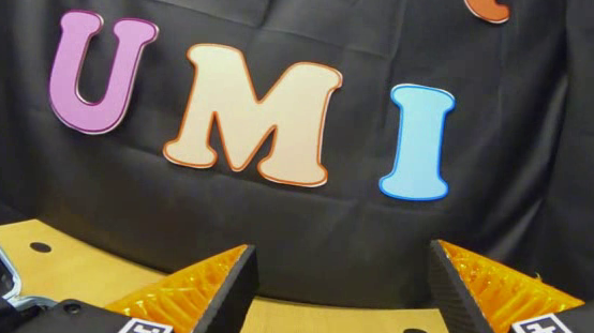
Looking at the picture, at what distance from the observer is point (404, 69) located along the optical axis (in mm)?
761

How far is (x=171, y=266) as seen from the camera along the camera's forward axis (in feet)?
2.47

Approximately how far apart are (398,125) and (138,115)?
0.59m

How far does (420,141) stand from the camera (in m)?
0.76

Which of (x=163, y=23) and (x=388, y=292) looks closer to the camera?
(x=163, y=23)

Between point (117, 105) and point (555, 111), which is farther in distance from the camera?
point (555, 111)

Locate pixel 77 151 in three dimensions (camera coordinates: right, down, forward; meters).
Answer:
(-0.521, -0.007, 0.691)

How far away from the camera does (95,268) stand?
2.258 feet

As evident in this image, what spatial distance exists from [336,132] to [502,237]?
1.921 feet

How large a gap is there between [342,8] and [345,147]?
39.3 cm

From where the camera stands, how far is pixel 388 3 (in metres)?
0.76

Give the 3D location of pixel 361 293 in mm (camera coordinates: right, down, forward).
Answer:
(143, 361, 776)

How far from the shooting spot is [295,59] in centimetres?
73.4

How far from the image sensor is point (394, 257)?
2.506 feet

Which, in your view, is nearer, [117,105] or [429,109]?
[117,105]

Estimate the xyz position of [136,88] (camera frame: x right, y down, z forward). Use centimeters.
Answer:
(-36.6, -17.8, 69.2)

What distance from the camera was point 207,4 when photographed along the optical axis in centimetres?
71.0

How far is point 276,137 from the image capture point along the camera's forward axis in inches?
28.77

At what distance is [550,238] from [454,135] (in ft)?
1.57

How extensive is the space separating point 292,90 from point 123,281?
645mm

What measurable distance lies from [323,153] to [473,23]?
1.954 ft
